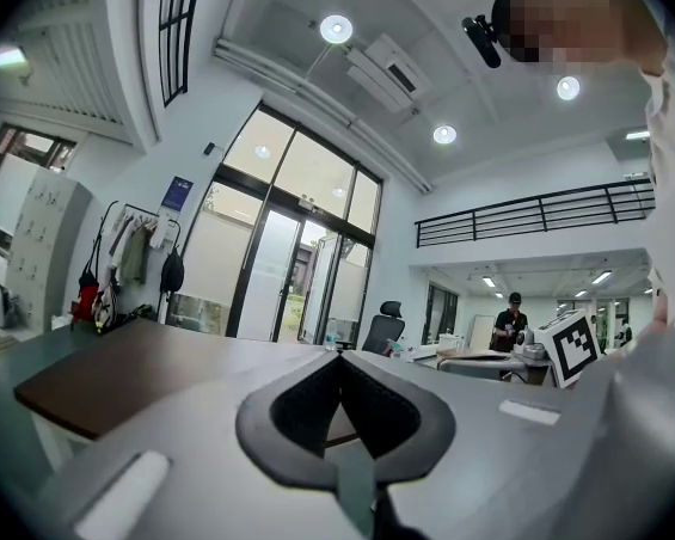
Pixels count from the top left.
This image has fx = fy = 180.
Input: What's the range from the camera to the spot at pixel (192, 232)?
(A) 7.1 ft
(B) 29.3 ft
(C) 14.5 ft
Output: (A) 7.1 ft
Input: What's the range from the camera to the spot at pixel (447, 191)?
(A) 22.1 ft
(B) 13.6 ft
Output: (B) 13.6 ft
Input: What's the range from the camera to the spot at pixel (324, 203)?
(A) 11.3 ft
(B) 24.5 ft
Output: (A) 11.3 ft
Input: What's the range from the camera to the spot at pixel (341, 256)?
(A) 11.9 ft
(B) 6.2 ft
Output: (A) 11.9 ft
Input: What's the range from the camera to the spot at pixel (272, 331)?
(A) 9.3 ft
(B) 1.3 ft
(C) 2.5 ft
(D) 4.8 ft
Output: (A) 9.3 ft
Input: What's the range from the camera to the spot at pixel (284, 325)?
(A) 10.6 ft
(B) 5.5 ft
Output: (A) 10.6 ft
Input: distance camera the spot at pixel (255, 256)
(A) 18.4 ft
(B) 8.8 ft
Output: (B) 8.8 ft
